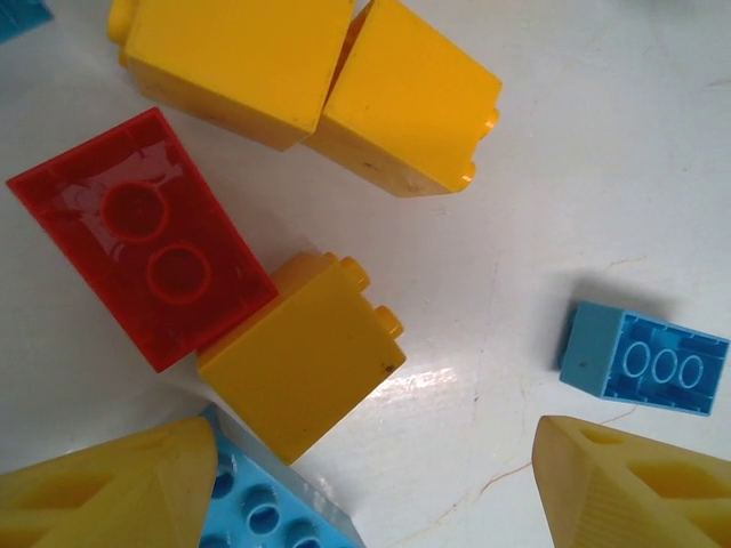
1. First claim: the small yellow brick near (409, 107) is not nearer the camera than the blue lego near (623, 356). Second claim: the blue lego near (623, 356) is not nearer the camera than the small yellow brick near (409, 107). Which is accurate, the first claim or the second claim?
the second claim
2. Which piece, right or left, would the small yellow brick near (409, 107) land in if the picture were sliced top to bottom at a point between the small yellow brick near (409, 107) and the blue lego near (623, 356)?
left
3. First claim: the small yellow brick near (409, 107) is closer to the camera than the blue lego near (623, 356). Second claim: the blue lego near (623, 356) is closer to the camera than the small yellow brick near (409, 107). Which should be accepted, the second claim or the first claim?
the first claim
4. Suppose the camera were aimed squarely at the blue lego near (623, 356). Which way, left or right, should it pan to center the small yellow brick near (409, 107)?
left
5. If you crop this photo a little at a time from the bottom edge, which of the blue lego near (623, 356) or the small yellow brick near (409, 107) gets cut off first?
the blue lego
